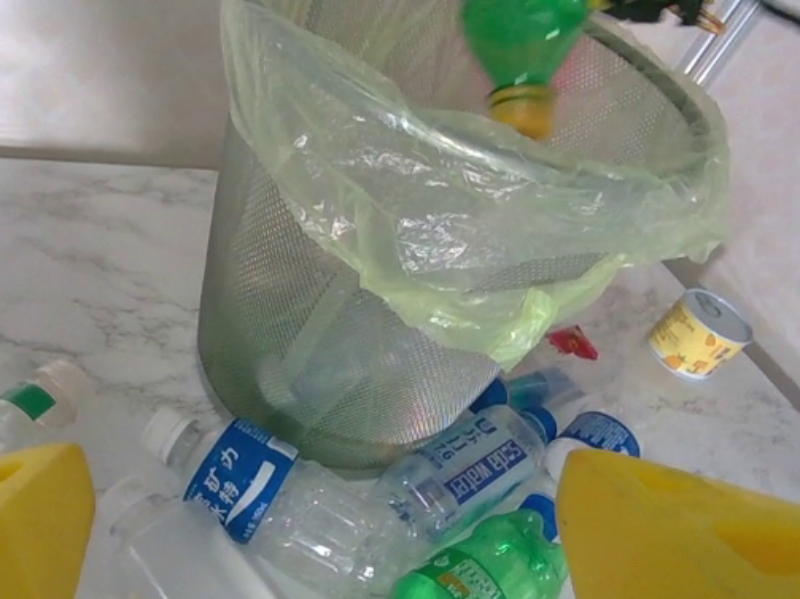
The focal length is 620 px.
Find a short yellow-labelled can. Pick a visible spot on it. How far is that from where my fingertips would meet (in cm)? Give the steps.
Where the fingertips would meet: at (325, 478), depth ≈ 9.5 cm
Short yellow-labelled can: at (699, 332), depth ≈ 60.8 cm
Ahead = object depth - fingertip depth = 60.8 - 9.5 = 51.3 cm
Right of the fingertips ≈ 37.3 cm
Down from the fingertips ≈ 1.8 cm
Total distance = √(ahead² + right² + down²) = √(51.3² + 37.3² + 1.8²) = 63.5 cm
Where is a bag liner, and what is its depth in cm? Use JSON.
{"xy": [449, 224], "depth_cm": 23.1}
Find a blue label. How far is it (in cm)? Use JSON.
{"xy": [239, 477], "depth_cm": 35.2}
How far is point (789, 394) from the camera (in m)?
0.690
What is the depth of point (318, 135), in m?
0.239
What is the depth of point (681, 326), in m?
0.621
